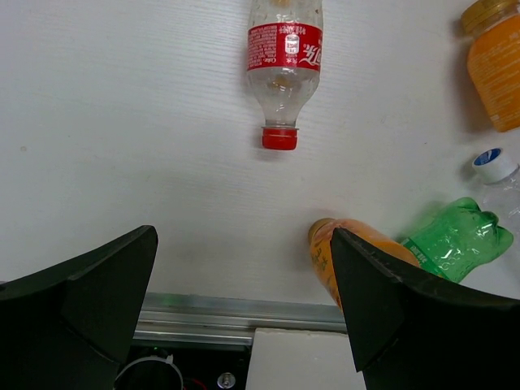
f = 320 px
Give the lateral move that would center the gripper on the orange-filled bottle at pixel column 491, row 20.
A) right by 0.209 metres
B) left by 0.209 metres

A)

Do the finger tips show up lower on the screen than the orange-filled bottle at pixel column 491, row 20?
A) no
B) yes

B)

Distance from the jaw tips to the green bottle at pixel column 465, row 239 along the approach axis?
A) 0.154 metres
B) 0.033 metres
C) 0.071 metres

C)

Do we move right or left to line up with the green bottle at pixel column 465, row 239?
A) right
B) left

A)

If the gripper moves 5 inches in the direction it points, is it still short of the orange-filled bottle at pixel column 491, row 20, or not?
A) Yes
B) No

A)

